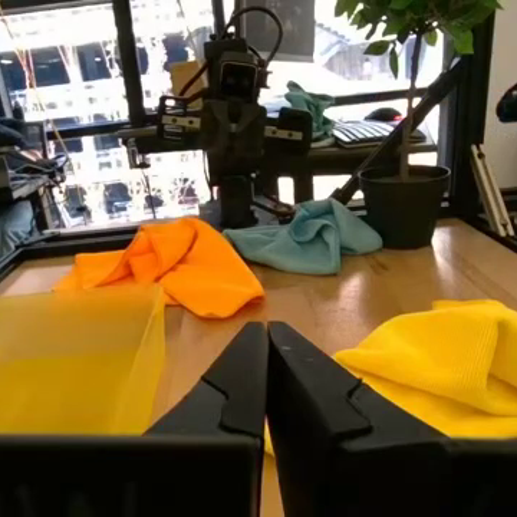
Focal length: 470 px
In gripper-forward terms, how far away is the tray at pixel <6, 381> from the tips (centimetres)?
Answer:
28.4
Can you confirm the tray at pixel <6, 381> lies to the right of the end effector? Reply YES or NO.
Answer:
NO
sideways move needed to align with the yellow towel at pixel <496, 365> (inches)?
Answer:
right: 7.4
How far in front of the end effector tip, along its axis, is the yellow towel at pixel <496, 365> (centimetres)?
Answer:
19.7
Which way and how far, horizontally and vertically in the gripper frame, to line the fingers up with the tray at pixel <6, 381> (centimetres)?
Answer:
left: 22.3, then down: 20.5
